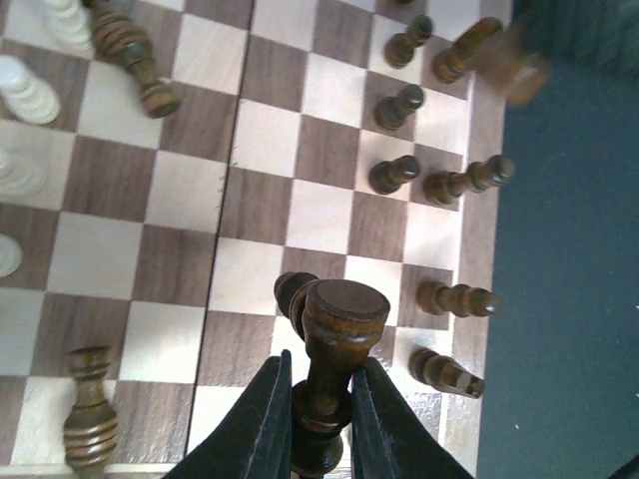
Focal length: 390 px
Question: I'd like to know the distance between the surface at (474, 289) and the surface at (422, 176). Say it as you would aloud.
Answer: six centimetres

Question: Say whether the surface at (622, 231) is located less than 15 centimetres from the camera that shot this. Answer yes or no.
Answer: no

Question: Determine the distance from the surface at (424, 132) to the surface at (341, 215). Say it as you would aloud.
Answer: six centimetres

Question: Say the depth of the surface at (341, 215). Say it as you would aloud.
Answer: eighteen centimetres

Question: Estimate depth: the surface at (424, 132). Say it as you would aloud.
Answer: twenty centimetres

